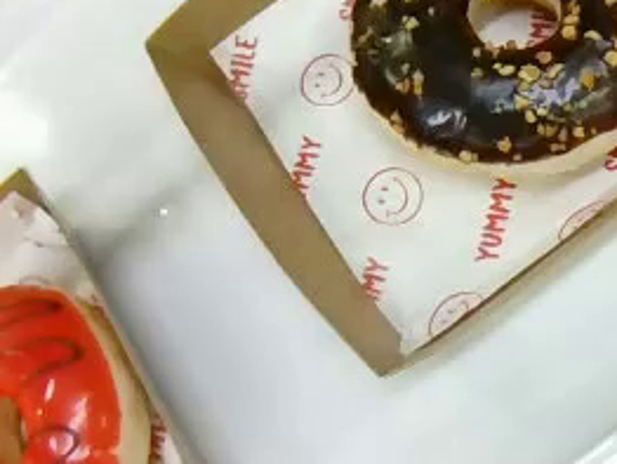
Find the distance between the point at (406, 170) and the camera. I need it in cm. 24.8
Find the distance between the point at (109, 349) and the camera. I need it in cm. 23.9
Find the distance between the point at (316, 229) and the camera. I need it in cm. 24.8
